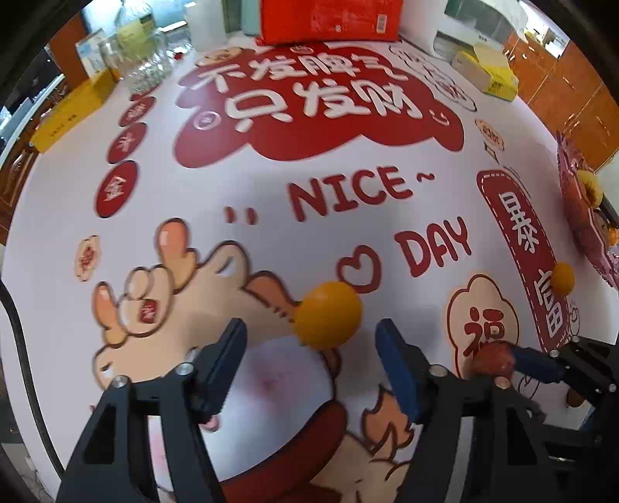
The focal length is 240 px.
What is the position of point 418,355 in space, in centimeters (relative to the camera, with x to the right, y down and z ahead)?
(4.3, 3.6, 8.1)

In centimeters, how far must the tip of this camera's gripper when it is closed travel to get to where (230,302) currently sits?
4.6

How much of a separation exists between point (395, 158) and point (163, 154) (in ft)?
0.67

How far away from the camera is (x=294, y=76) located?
0.22 m

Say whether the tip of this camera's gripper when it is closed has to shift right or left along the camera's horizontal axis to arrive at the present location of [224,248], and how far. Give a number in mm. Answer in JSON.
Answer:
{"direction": "left", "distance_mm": 52}

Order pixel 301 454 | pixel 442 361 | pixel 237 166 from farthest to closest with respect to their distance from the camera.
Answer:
pixel 237 166, pixel 442 361, pixel 301 454

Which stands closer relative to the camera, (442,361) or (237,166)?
(442,361)

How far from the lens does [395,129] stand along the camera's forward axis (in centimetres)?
19.1

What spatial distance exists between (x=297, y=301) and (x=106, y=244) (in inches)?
6.27

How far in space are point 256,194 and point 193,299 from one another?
81 mm

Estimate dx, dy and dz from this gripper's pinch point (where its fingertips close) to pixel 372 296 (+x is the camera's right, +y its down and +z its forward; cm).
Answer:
(3.9, -1.4, 0.8)

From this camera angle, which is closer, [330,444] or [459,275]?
[330,444]

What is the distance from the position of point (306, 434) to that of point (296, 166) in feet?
0.58

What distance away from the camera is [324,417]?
11.4cm

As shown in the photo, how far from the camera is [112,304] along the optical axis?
12.5 cm

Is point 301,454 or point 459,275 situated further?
point 459,275

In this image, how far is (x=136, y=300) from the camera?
128mm

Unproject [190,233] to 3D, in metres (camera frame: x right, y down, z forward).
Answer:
(-0.079, -0.020, 0.145)

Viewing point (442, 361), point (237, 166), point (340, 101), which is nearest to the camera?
point (442, 361)

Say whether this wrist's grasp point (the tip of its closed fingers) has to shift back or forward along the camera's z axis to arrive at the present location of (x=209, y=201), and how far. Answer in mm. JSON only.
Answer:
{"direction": "forward", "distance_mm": 23}

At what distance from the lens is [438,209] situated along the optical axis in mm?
163

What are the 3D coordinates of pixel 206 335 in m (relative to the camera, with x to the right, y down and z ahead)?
(-0.059, 0.042, 0.125)

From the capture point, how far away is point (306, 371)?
0.12 metres

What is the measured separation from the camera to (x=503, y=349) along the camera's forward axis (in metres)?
0.10

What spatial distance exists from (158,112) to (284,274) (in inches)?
9.67

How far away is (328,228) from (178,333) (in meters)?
0.12

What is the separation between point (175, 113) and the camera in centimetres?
18.9
